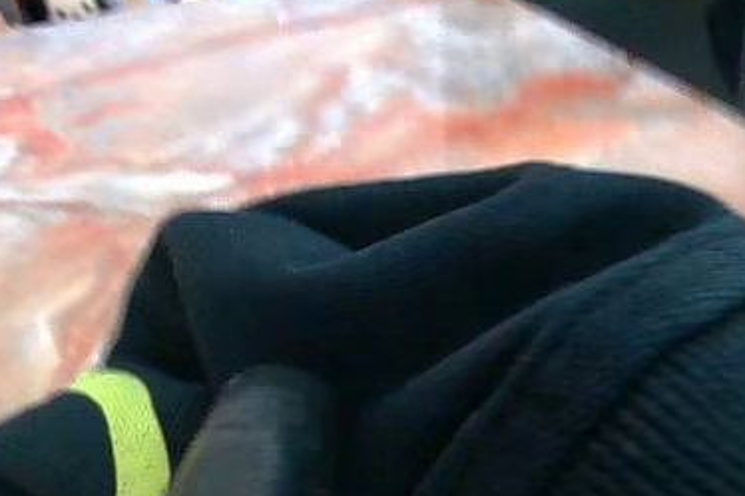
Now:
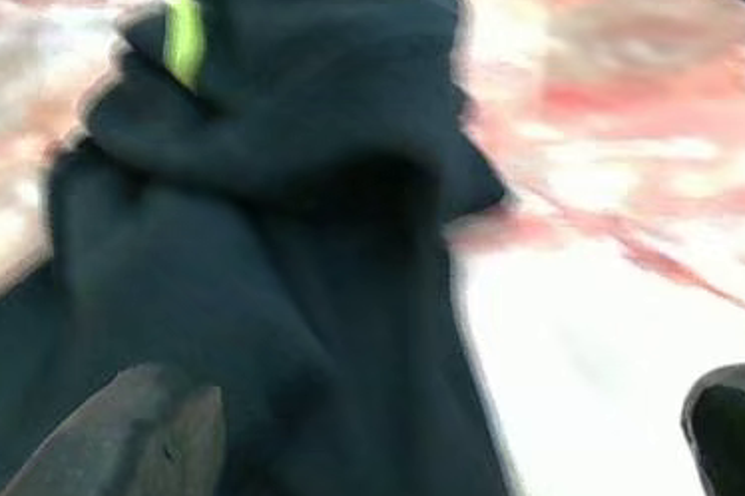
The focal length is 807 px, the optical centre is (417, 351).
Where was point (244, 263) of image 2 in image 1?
out of view
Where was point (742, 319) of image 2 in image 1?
out of view
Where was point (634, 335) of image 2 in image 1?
out of view
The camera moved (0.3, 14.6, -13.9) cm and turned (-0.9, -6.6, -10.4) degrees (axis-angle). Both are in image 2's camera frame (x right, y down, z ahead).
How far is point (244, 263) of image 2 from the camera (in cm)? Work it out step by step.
Match in image 1: out of view, so can't triangulate
Depth ≈ 19.3 cm
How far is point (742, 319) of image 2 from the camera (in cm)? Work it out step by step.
Match in image 1: out of view, so can't triangulate
Depth ≈ 21.6 cm
